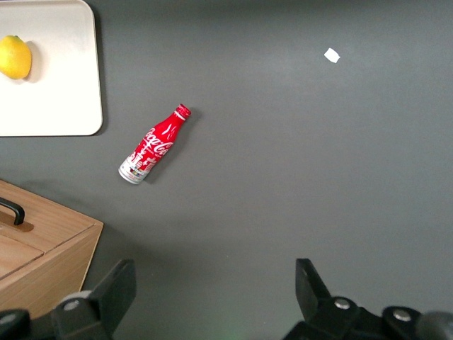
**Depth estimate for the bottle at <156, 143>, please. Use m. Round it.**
0.52 meters.

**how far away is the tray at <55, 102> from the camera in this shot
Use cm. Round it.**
57 centimeters.

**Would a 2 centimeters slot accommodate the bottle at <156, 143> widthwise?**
No.

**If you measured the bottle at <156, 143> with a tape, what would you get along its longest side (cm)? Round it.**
19 centimeters.

